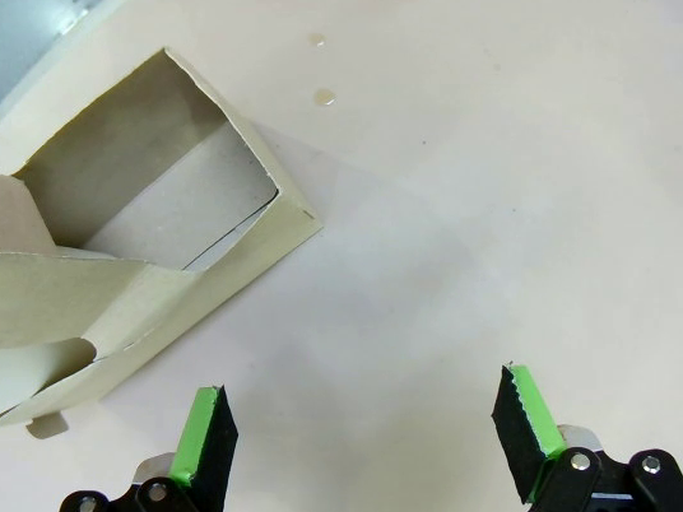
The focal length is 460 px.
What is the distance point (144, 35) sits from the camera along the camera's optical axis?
0.908 feet

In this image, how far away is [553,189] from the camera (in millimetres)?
231

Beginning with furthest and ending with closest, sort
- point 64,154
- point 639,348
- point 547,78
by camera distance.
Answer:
point 547,78 → point 639,348 → point 64,154

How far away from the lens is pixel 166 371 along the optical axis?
0.251m

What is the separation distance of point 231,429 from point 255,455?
0.405 feet

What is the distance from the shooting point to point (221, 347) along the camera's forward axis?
248 mm

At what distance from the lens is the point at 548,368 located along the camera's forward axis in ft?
0.731

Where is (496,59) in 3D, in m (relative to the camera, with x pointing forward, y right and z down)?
(0.242, 0.090, -0.115)

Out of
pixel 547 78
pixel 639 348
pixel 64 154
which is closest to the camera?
pixel 64 154

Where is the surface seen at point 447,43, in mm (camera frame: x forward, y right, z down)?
(247, 62, -125)

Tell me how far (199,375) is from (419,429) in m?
0.126

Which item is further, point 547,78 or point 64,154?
point 547,78

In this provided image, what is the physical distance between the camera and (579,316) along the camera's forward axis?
0.223m

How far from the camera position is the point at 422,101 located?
0.806 ft

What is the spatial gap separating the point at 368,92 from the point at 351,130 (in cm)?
2.5

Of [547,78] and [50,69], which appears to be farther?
[50,69]

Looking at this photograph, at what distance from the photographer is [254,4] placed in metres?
0.267

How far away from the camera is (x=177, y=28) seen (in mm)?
273

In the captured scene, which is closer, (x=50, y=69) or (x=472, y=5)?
(x=472, y=5)

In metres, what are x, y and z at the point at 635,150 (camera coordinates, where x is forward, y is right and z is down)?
(0.226, 0.170, -0.063)

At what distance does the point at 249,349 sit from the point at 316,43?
0.598 feet

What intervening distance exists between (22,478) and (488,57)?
0.431m

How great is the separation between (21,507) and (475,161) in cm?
40.5
